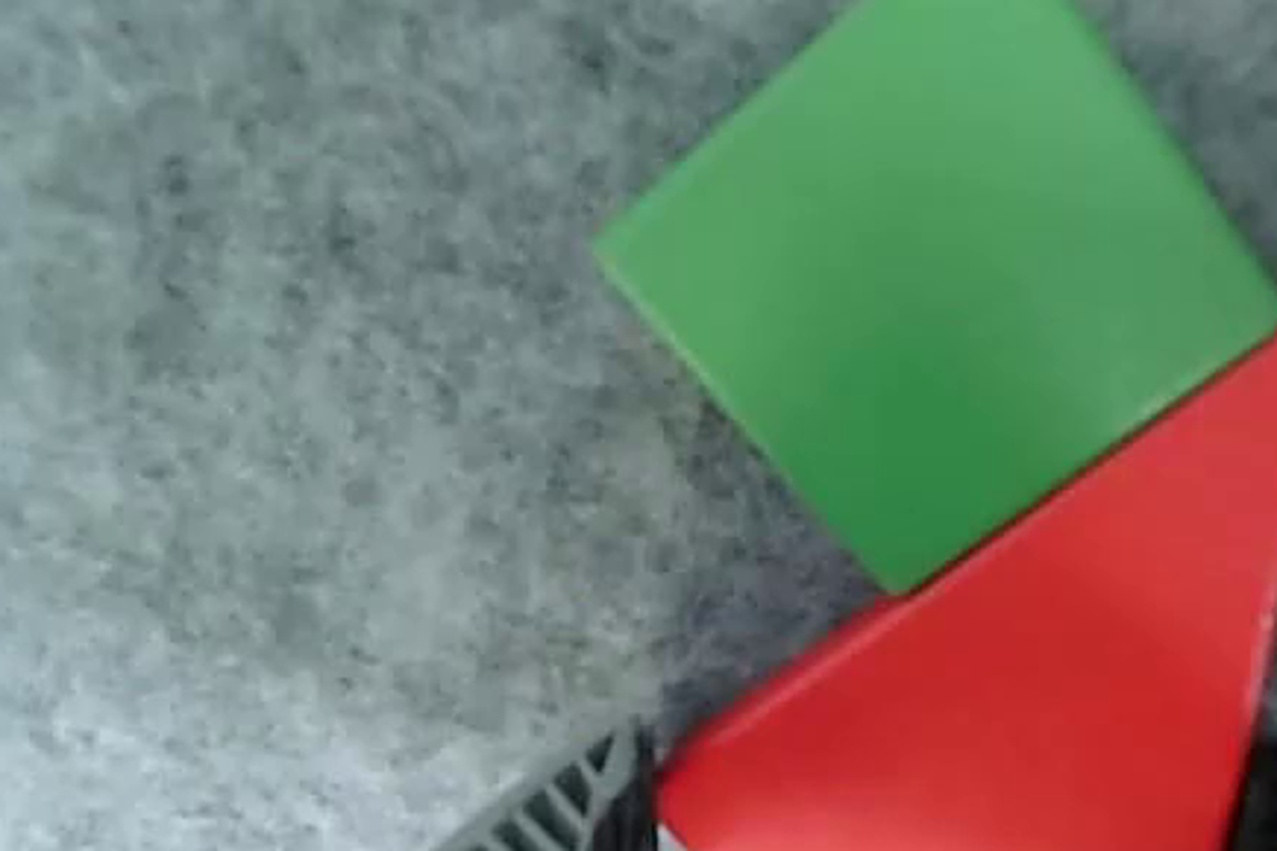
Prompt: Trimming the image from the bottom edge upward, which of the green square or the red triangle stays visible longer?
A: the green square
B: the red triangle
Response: A

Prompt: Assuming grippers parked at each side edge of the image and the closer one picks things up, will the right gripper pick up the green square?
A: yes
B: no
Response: A

